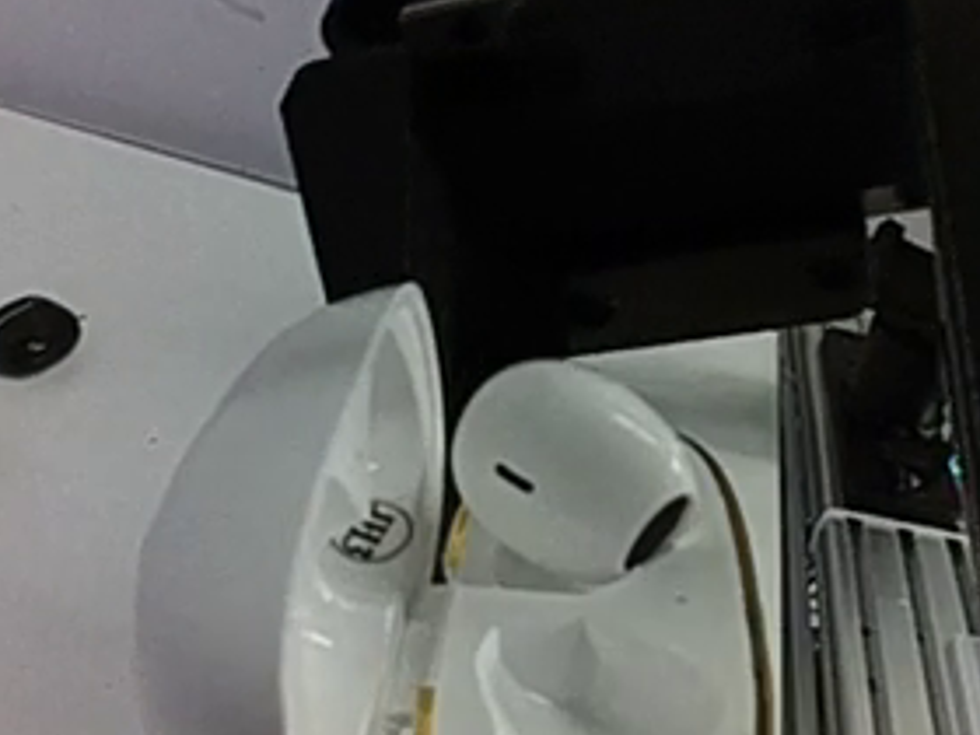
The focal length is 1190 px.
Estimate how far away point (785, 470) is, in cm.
67.3
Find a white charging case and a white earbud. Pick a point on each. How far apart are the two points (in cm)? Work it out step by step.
White charging case: at (589, 726), depth ≈ 7.1 cm
White earbud: at (572, 467), depth ≈ 8.6 cm
Difference across the image ≈ 1.4 cm
Depth difference = 8.6 - 7.1 = 1.5 cm
Straight-line distance = √(difference across the image² + depth difference²) = √(1.4² + 1.5²) = 2.1 cm
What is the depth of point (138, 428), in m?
0.556
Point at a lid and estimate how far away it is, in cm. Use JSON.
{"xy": [292, 537], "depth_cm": 7.3}
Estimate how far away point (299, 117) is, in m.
0.156
